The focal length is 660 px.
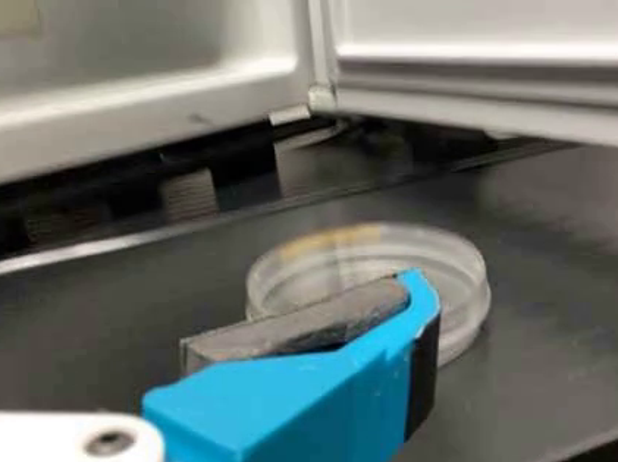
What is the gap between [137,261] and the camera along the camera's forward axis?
0.358 meters

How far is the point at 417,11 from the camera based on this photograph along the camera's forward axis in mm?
412

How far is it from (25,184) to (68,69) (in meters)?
0.302

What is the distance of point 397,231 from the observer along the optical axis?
0.297 metres

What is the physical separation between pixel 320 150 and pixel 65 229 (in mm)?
223

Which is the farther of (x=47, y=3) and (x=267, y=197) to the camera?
(x=47, y=3)

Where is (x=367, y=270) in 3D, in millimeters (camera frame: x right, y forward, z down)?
(25, 286, 17)

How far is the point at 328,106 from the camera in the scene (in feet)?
1.730

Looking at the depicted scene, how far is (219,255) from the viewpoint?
0.353 m

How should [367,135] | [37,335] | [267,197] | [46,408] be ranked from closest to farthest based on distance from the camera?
[46,408]
[37,335]
[267,197]
[367,135]

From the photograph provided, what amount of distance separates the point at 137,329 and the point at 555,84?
0.240 metres

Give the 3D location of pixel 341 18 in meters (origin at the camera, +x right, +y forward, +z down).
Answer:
(0.024, 0.478, -0.156)

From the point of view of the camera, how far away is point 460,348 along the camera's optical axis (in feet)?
0.771

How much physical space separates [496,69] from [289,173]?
181mm

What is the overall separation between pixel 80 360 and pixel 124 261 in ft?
0.328

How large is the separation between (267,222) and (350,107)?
0.151 meters

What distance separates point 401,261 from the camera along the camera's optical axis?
0.955 ft

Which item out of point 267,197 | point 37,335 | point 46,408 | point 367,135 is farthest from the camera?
point 367,135

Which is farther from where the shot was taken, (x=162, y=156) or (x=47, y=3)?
(x=47, y=3)

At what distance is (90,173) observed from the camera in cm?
42.0

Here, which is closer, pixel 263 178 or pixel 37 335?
pixel 37 335

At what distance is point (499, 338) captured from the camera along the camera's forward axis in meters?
0.244

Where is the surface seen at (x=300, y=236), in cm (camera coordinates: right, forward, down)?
(-0.5, 36.5, 0.3)
